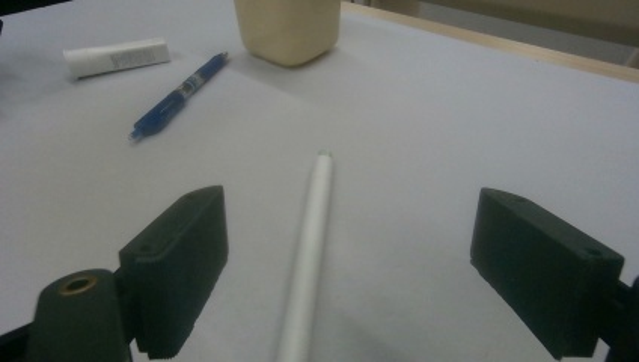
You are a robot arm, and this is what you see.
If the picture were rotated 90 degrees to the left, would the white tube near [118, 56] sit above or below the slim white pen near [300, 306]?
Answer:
Below.
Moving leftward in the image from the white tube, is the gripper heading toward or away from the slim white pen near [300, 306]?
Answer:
Away from.
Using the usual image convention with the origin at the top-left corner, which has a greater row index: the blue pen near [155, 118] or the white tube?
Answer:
The blue pen.
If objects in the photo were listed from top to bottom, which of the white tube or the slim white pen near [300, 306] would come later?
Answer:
The slim white pen.
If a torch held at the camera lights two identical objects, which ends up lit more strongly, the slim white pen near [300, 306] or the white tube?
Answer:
The slim white pen.
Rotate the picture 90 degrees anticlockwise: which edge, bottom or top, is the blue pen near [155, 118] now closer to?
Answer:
Bottom.
